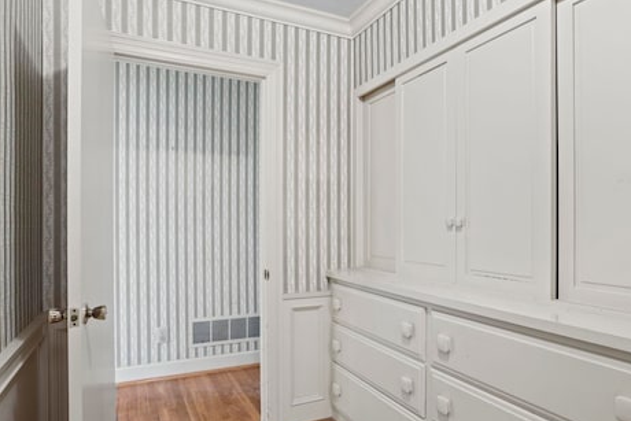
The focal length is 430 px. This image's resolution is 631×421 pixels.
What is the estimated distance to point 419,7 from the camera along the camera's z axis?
2.21m

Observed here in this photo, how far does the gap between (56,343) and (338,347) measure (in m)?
1.43

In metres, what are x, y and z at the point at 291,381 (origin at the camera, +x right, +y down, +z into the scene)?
(-0.14, 1.02, 2.56)

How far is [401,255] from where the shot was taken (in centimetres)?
229

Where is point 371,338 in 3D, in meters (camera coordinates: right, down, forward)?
(0.29, 0.65, 2.17)

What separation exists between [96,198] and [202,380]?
7.17 ft

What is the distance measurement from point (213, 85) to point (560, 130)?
2956mm

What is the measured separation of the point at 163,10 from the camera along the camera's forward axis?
2.42 metres

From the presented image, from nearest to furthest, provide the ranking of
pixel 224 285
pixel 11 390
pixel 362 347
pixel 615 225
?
1. pixel 615 225
2. pixel 11 390
3. pixel 362 347
4. pixel 224 285

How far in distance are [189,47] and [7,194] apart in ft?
4.11

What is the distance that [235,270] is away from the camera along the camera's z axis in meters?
3.80

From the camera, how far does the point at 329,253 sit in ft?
8.98

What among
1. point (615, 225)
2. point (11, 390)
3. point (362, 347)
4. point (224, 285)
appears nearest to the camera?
point (615, 225)

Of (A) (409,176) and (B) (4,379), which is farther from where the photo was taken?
(A) (409,176)

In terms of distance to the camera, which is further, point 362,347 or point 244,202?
point 244,202

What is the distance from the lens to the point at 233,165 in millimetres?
3810

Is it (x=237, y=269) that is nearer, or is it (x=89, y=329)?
(x=89, y=329)

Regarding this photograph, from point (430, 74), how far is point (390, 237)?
36.2 inches

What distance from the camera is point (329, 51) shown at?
2809 millimetres

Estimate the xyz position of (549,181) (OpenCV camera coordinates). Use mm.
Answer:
(829, -102, 1471)

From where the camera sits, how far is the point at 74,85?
1486 millimetres

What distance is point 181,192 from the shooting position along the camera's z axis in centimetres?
365

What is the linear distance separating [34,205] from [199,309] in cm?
186
